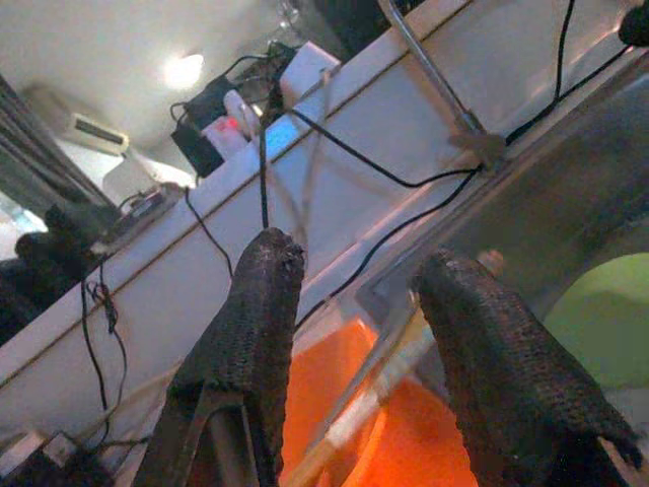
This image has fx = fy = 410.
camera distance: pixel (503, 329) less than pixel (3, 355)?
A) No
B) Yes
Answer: B) Yes
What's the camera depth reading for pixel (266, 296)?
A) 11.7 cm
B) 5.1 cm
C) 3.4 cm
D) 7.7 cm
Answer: D) 7.7 cm
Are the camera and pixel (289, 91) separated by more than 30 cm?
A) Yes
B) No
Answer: A) Yes
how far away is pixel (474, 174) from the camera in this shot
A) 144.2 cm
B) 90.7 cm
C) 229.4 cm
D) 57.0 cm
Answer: D) 57.0 cm
